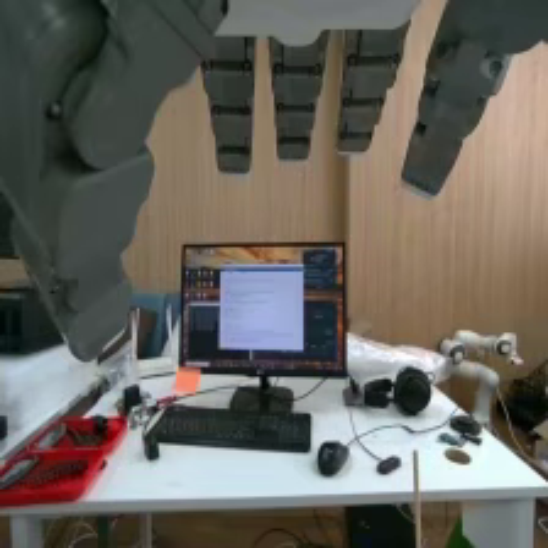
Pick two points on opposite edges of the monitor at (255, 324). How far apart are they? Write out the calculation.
Physical span ≈ 52.2 cm
Edge pixels: (181, 326), (343, 323)
Span in pixels = √((343 − 181)² + (326 − 323)²) = 162 px
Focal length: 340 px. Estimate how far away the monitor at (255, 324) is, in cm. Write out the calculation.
Depth = focal length × physical span / span in pixels = 340 × 52.2 / 162 = 109.6 cm
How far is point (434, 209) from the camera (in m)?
2.661
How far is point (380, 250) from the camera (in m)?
2.608
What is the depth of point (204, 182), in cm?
275.1
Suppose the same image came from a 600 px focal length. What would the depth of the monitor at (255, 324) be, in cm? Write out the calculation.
Depth = focal length × physical span / span in pixels = 600 × 52.2 / 162 = 193.3 cm
